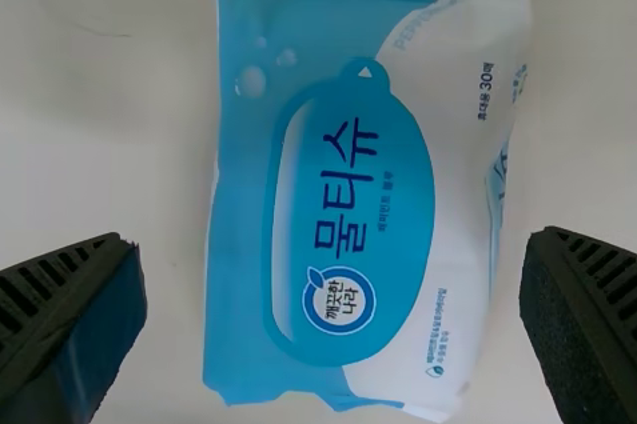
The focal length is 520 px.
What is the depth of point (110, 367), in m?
0.099
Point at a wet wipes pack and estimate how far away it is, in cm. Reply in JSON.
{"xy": [373, 75], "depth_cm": 11.9}
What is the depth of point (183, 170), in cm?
18.0
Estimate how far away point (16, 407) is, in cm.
6.9
